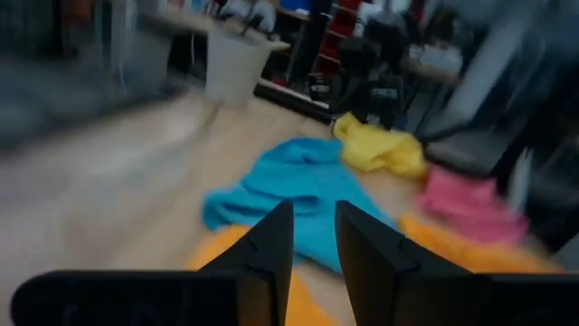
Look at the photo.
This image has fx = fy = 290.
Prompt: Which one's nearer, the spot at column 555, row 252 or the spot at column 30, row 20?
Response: the spot at column 555, row 252

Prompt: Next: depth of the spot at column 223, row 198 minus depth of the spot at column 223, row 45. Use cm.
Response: -24.6 cm

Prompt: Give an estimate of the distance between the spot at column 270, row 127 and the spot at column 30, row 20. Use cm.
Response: 274.0 cm

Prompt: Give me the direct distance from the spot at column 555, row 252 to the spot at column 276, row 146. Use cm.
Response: 53.1 cm

